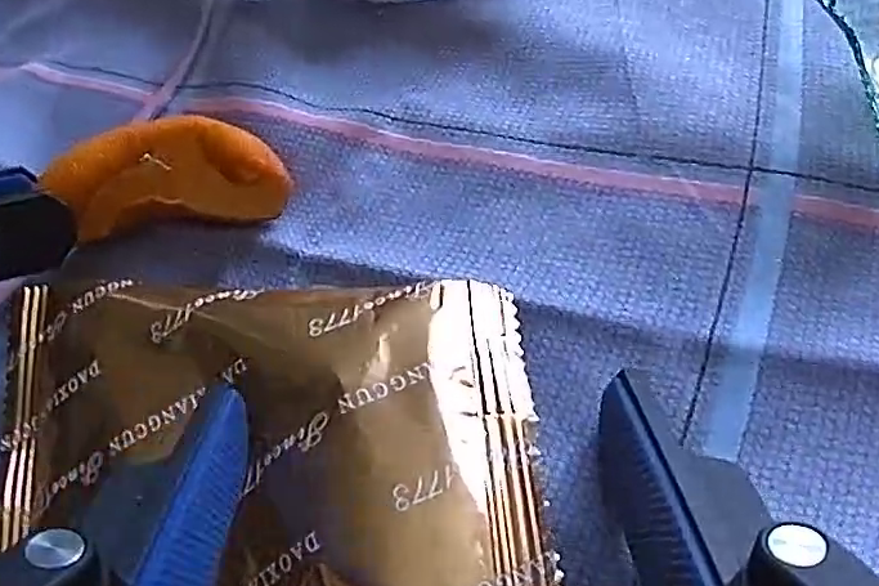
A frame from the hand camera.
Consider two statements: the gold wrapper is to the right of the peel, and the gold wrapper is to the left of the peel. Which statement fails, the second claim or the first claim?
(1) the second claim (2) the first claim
1
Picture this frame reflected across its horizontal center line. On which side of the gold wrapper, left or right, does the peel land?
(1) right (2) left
2
